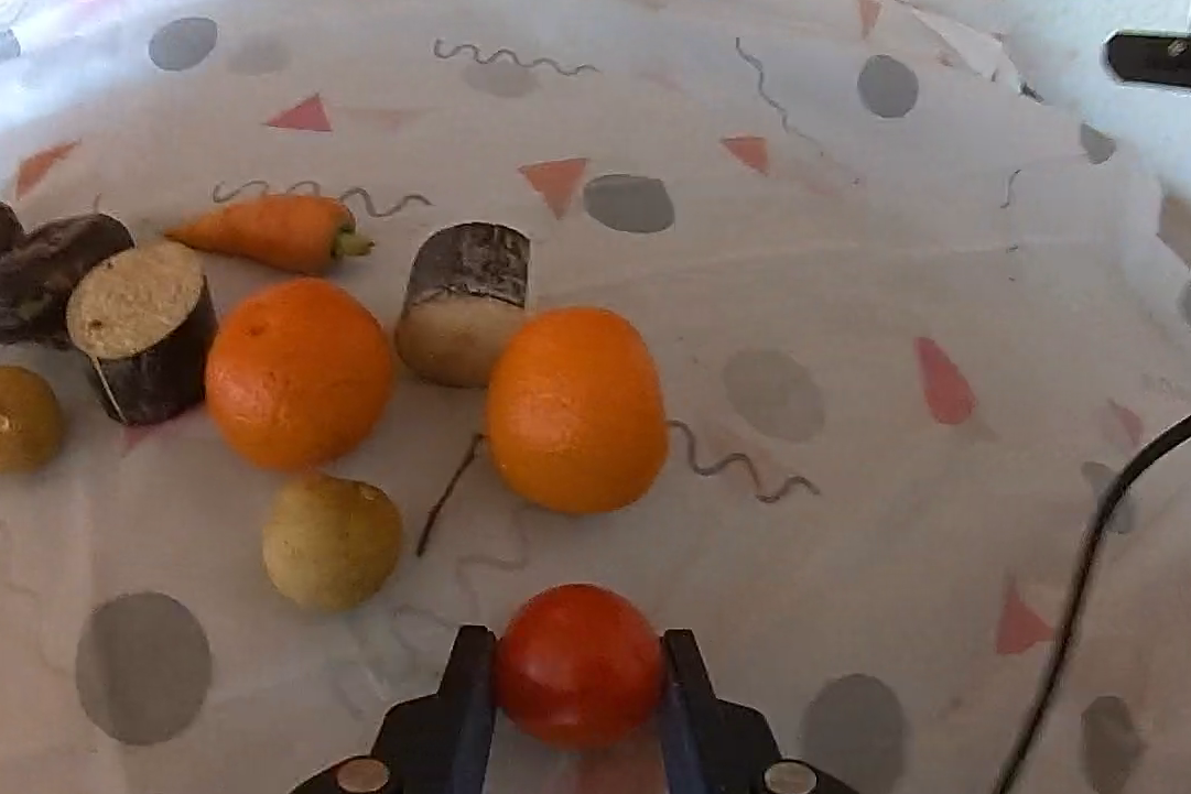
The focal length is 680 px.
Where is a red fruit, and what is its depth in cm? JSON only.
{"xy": [580, 659], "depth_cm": 10.5}
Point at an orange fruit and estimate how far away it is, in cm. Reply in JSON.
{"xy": [574, 401], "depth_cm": 11.7}
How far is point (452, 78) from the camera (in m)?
0.220
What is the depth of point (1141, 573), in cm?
16.9
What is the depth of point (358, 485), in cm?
11.6
